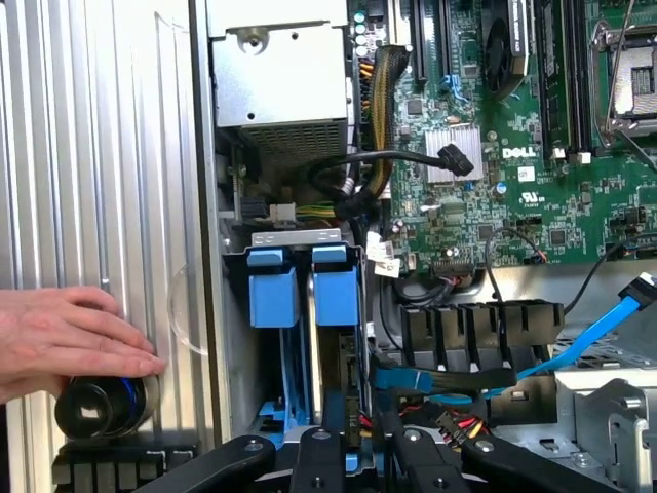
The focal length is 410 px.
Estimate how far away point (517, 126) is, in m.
0.329
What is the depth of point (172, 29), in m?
0.363
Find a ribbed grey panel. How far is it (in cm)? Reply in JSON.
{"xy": [103, 154], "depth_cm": 36.9}
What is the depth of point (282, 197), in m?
0.323
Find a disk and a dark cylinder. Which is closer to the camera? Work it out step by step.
Disk: pixel (336, 299), depth ≈ 19.9 cm
Dark cylinder: pixel (99, 406), depth ≈ 31.8 cm
Depths: 19.9 < 31.8
Closer: disk
